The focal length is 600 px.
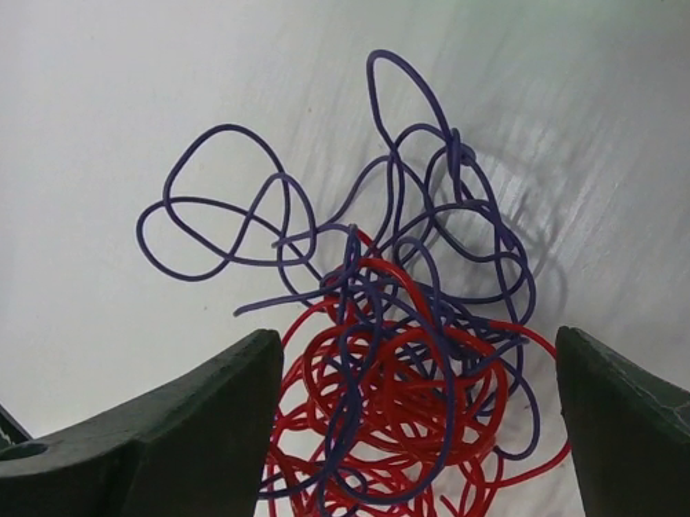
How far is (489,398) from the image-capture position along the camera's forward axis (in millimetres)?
177

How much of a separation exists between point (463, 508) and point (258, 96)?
6.62 inches

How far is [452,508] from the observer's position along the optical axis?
192 millimetres

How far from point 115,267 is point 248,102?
10.9 cm

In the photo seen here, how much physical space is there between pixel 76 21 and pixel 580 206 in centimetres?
25.3

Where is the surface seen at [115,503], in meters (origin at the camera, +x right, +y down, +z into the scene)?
(-0.026, 0.029, 0.072)

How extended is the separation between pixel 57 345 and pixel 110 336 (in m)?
0.045

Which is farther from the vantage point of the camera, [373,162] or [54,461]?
[373,162]

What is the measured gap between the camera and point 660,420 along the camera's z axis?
0.266 ft

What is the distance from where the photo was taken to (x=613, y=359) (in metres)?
0.112

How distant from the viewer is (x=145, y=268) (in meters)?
0.282

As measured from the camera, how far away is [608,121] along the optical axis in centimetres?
16.2

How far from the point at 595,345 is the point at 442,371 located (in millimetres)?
52

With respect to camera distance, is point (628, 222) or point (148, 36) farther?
point (148, 36)

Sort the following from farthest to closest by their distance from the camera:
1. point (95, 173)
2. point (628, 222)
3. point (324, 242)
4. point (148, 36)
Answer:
point (95, 173) > point (148, 36) > point (324, 242) > point (628, 222)

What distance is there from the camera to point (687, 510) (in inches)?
2.71

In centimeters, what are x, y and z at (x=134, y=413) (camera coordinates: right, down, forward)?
(-3.2, 2.4, 9.6)

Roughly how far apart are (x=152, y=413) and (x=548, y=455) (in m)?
0.129

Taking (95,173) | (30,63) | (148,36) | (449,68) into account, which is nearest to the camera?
(449,68)

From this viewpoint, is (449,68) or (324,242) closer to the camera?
(449,68)

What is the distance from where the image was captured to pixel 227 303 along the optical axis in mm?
253

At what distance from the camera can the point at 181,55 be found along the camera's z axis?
26.0 cm

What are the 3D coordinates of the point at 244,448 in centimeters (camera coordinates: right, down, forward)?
(-1.9, 3.7, 11.8)
